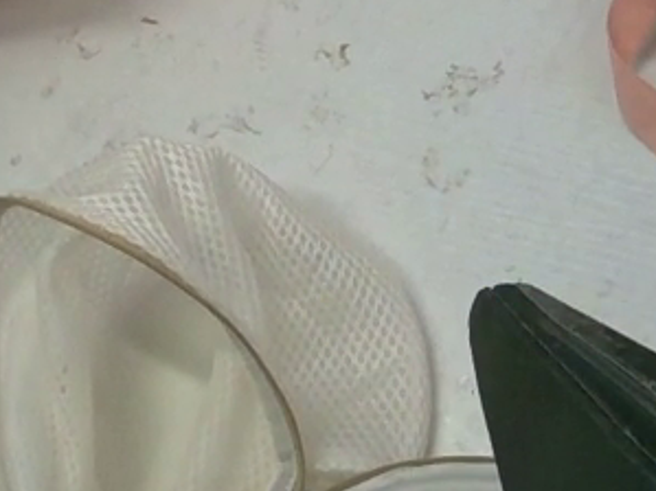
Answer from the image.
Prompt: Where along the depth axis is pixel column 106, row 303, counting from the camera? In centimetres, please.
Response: ~38.7 centimetres

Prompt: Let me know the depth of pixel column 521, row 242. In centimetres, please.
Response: ~40.2 centimetres

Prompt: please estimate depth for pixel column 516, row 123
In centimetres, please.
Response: ~42.9 centimetres

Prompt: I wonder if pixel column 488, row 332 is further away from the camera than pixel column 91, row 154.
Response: No

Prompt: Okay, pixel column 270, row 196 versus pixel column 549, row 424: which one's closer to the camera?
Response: Pixel column 549, row 424

